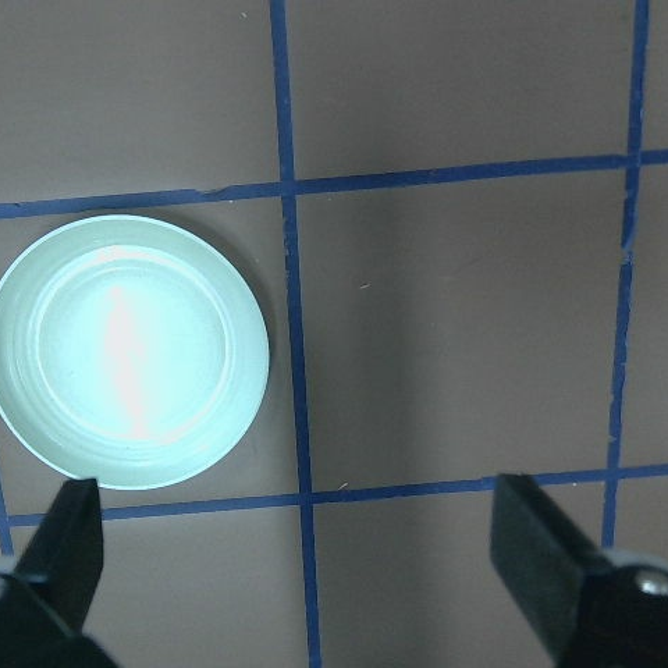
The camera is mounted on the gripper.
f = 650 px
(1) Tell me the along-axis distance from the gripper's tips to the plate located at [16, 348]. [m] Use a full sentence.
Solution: The forward offset of the plate located at [16, 348] from the gripper's fingertips along the gripper's axis is 0.296 m.
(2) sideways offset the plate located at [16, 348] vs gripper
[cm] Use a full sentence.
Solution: To line the gripper up with the plate located at [16, 348], it needs to move 18.3 cm left.
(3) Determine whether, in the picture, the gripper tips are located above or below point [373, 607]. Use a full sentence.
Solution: In the picture, the gripper tips are above point [373, 607].
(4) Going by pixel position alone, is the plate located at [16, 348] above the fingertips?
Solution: Yes.
